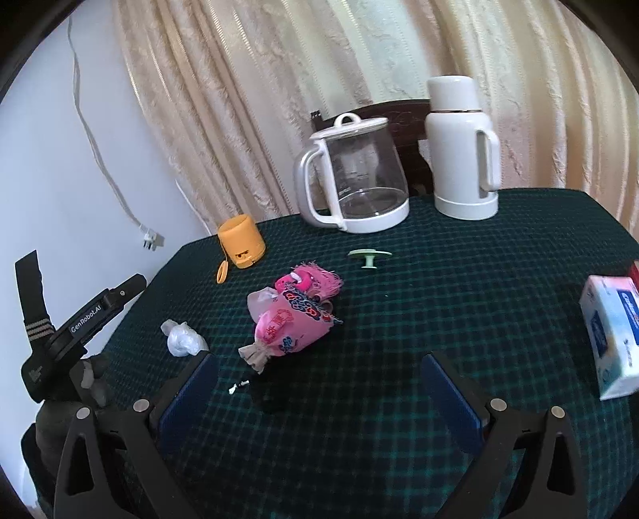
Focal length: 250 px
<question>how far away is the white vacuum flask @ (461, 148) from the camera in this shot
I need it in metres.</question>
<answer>about 0.287 m</answer>
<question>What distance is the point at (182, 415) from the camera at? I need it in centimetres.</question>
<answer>about 6.9 cm</answer>
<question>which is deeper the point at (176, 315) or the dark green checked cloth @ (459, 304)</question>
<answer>the point at (176, 315)</answer>
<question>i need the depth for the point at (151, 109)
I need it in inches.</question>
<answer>about 19.0 in</answer>
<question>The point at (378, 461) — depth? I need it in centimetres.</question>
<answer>about 15.2 cm</answer>
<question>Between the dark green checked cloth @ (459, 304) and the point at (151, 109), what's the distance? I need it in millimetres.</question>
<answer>about 909 mm</answer>
